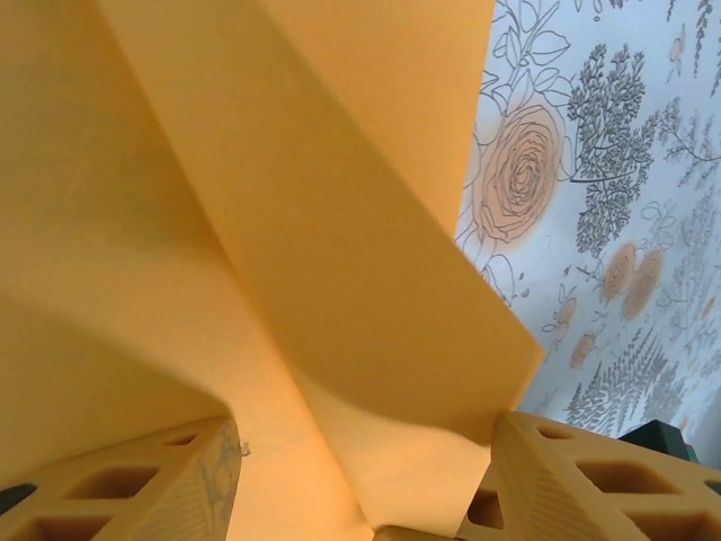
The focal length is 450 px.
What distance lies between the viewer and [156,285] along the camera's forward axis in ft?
0.240

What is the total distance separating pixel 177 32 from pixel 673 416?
51.7 cm

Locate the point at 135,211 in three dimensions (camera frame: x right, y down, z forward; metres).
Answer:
(-0.034, -0.009, 0.067)

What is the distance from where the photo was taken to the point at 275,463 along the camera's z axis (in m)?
0.106

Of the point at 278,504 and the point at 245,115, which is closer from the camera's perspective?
the point at 245,115

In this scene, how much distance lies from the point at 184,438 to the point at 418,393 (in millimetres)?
46

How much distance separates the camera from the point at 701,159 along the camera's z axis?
0.214 metres

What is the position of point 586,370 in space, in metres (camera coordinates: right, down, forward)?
(0.115, 0.050, 0.220)

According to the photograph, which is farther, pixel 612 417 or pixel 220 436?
pixel 612 417

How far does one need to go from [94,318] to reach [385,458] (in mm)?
71

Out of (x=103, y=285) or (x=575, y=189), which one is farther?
(x=575, y=189)

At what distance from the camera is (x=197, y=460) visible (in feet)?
0.241

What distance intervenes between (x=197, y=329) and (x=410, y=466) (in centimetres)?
6.1

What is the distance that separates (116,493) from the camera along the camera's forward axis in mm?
73

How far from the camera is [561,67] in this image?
0.394 ft

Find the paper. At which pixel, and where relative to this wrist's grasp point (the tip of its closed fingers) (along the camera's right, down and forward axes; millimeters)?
[282,225], offset (-14, -42, -18)

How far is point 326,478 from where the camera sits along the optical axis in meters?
0.120

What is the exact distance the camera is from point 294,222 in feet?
0.247
